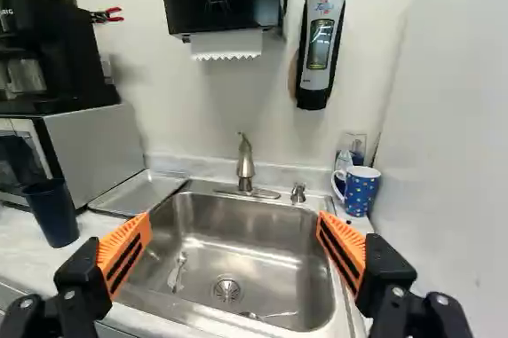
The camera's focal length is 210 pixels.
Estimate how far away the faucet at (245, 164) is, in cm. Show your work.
Actual size ~ 20.0 cm
Endpoints: (245, 135), (245, 191)
Size in the image = 191 - 135 = 56 px
Distance = focal length * actual size / size in the image = 210 * 20.0 / 56 = 75.0 cm
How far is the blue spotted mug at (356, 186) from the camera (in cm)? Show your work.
Actual size ~ 15.1 cm
Endpoints: (356, 166), (356, 216)
Size in the image = 216 - 166 = 50 px
Distance = focal length * actual size / size in the image = 210 * 15.1 / 50 = 63.4 cm
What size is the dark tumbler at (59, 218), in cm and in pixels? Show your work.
Actual size ~ 17.5 cm
Endpoints: (41, 182), (71, 242)
Size in the image = sqrt((71 - 41)**2 + (242 - 182)**2) = 67 px
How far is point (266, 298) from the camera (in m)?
0.620
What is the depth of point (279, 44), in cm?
67.4
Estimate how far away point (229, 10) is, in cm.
48.8
